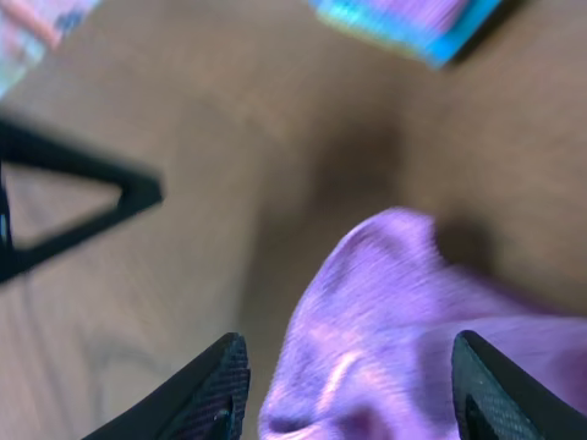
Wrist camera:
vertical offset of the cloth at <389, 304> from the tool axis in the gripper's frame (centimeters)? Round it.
down by 4
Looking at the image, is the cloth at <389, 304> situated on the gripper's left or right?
right
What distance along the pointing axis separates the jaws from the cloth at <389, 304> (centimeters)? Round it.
7
